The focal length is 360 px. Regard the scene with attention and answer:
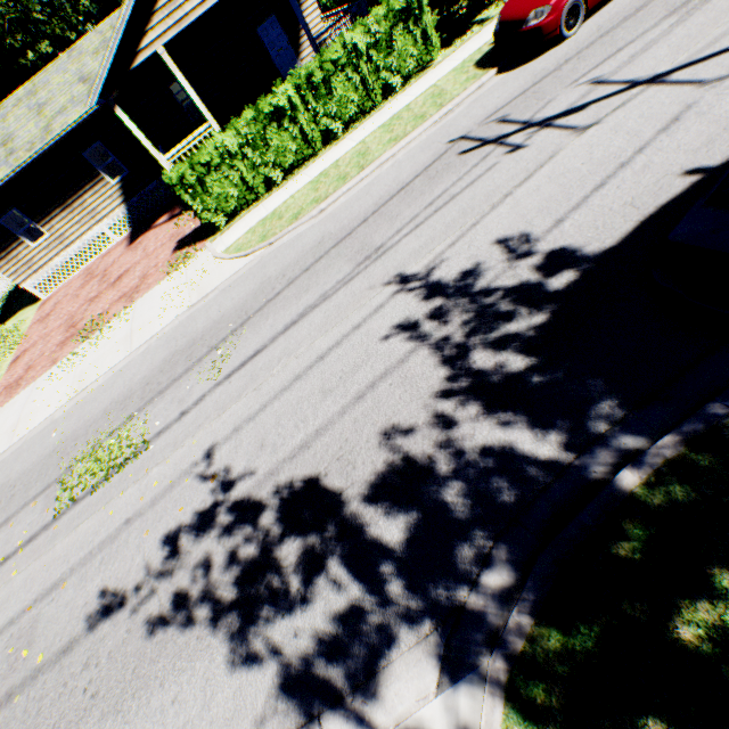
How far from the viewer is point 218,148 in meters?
11.2

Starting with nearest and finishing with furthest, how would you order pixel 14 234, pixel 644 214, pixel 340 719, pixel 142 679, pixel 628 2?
1. pixel 340 719
2. pixel 142 679
3. pixel 644 214
4. pixel 628 2
5. pixel 14 234

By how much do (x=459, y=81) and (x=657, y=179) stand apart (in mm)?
7485

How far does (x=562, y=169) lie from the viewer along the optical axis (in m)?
6.11

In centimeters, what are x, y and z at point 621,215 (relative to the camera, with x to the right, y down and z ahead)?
(351, -203, 498)

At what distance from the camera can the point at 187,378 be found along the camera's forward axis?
306 inches

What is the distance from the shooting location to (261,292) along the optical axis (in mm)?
8492

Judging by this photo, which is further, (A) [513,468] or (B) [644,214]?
(B) [644,214]

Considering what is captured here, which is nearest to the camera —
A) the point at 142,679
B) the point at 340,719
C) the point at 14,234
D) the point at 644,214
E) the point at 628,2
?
the point at 340,719

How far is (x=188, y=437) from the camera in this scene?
21.5 ft

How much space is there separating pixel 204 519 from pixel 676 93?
9886 mm

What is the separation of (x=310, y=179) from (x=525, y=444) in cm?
1031

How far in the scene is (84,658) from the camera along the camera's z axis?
4.80m

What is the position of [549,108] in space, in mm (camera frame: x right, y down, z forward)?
(3743, -5171, 7371)

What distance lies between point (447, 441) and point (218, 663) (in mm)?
3478

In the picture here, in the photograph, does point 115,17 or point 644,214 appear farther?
point 115,17

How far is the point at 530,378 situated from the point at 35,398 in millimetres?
13887

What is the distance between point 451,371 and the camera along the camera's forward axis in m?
4.78

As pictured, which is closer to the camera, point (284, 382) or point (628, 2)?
point (284, 382)

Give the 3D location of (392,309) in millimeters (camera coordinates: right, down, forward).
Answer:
(462, -914, 6031)

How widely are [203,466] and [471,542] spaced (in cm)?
436

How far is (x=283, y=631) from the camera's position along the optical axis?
151 inches

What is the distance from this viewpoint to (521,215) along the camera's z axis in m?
5.91
